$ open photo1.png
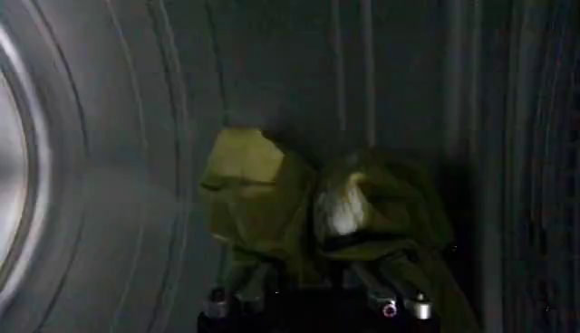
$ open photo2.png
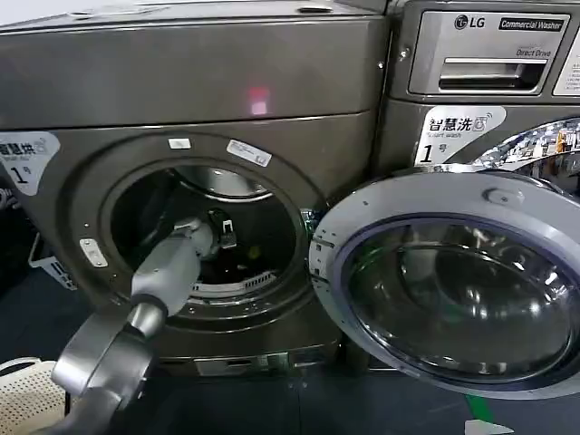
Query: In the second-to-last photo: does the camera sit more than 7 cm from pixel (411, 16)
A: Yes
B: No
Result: A
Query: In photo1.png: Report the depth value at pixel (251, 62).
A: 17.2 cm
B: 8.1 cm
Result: A
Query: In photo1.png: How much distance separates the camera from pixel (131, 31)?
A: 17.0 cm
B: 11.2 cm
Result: A
